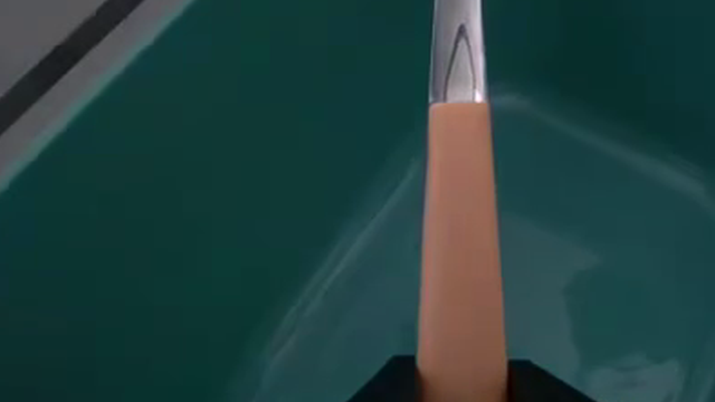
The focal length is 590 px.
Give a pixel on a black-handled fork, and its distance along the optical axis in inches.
Not in view.
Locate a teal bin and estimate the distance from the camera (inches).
[107, 321], 5.5 inches
